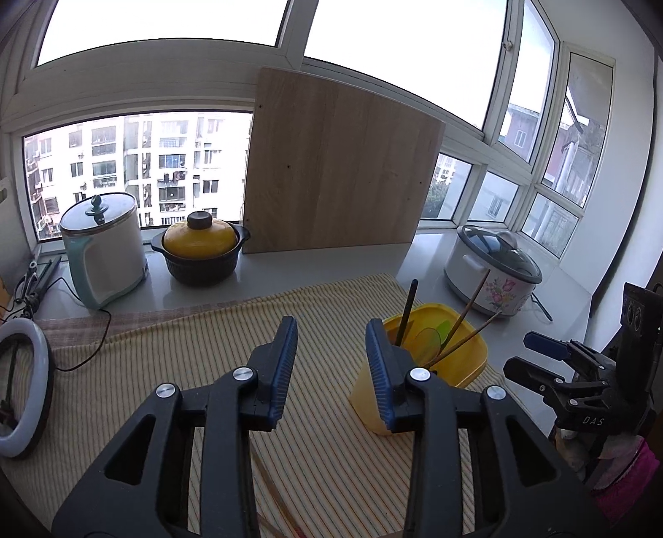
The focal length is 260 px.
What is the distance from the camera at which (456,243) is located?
0.61m

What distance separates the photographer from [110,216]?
0.30 metres

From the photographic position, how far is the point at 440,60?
1.986 ft

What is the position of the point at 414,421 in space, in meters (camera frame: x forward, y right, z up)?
(0.067, 0.026, -0.048)

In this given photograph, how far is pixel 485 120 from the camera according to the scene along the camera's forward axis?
0.84m

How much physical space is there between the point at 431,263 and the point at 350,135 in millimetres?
443

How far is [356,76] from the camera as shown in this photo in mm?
525

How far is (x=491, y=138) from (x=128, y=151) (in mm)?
1253

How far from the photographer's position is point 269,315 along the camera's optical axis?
0.43 meters

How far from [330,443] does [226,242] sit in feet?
1.22

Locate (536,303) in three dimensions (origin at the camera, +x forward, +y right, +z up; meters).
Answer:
(0.690, 0.709, -0.126)

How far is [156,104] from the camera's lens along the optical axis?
34.4 centimetres

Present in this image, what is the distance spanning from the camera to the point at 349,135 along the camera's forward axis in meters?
0.53

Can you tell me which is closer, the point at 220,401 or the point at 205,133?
the point at 220,401

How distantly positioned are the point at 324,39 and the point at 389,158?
361mm

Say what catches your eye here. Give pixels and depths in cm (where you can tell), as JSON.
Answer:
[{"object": "glossy white counter", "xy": [287, 267], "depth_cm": 57.3}, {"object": "yellow lid", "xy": [201, 252], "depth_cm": 41.0}, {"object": "ring light", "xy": [19, 385]}, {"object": "white cylindrical cooker", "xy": [102, 246]}]

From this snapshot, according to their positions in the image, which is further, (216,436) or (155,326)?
(155,326)

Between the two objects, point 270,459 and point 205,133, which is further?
point 205,133
